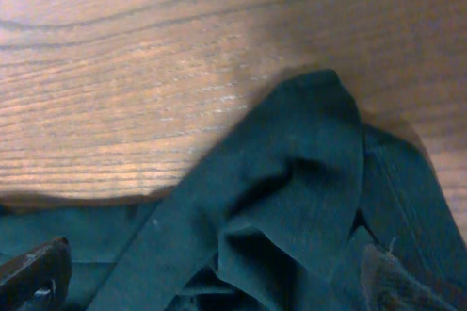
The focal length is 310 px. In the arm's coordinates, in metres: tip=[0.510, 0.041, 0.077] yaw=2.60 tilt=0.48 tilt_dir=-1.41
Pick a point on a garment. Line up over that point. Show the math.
Garment: at (236, 252)
Where the gripper would land: (253, 216)
Offset right in the image ≈ -0.010 m
Offset up in the image ≈ -0.021 m
Image right, in the arm's axes = (cos(yaw), sin(yaw)) = (cos(2.60), sin(2.60)) = (-0.857, 0.516)
Image up, in the arm's axes = (-sin(yaw), cos(yaw)) = (-0.516, -0.857)
Move = offset right × image right + offset up × image up = -0.010 × (-0.857, 0.516) + (-0.021) × (-0.516, -0.857) = (0.019, 0.013) m
New position = tip + move = (0.510, 0.041) + (0.019, 0.013) = (0.529, 0.054) m
Distance to move = √(0.019² + 0.013²) = 0.023 m
Lined up already (within 0.02 m)? 0.023 ≥ 0.02, so no
